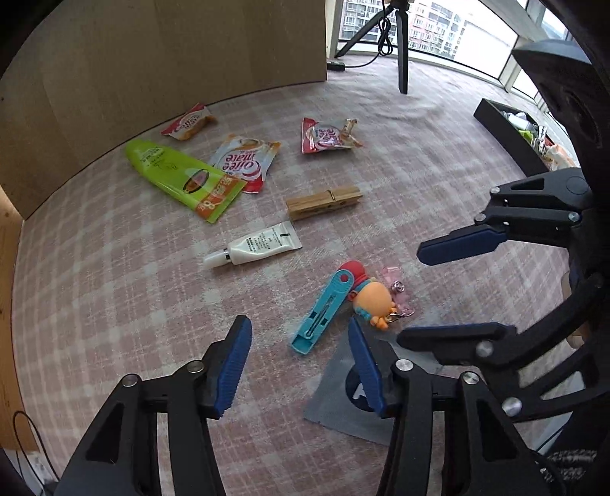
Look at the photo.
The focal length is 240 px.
Point [288, 429] appears at a camera distance of 12.4 centimetres.
The range offset of point [246, 152] beyond point [184, 354] is 6.2 centimetres.
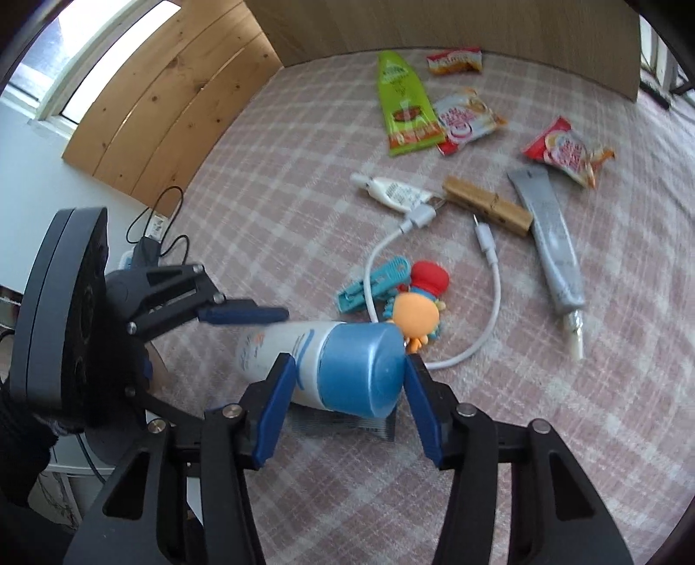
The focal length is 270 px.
Point [521, 305] appears at a camera distance of 12.2 centimetres.
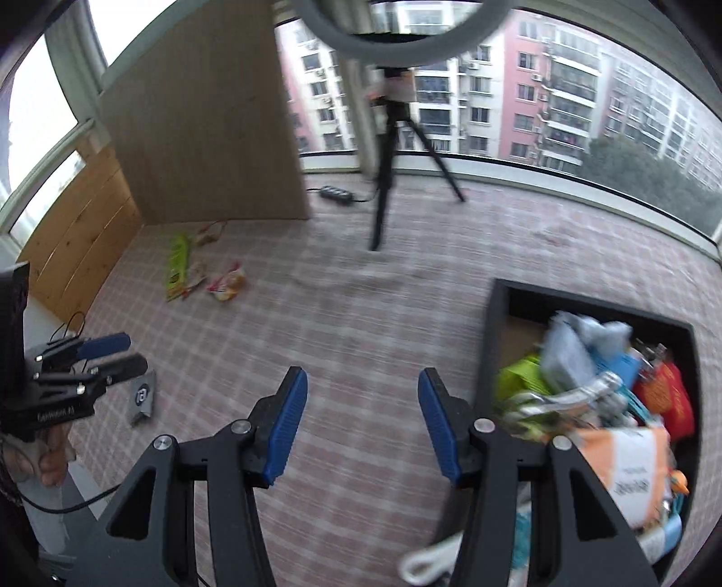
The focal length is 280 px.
Point [338, 442] appears at a camera distance of 23.6 centimetres.
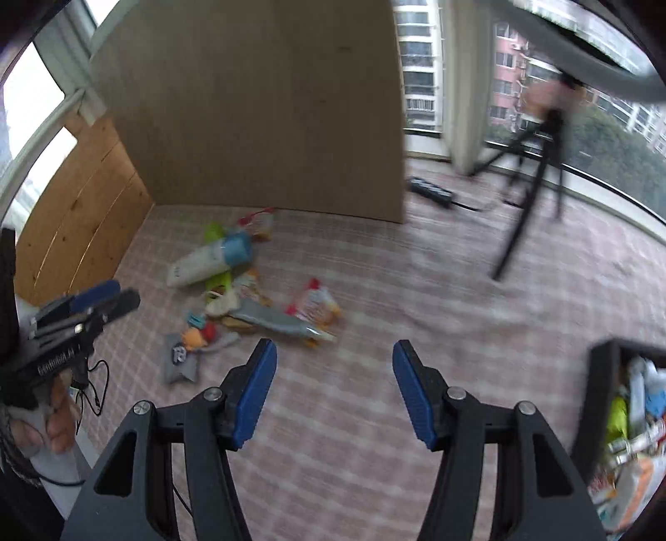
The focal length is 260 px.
Point [448, 321] appears at a camera distance of 24.0 centimetres.
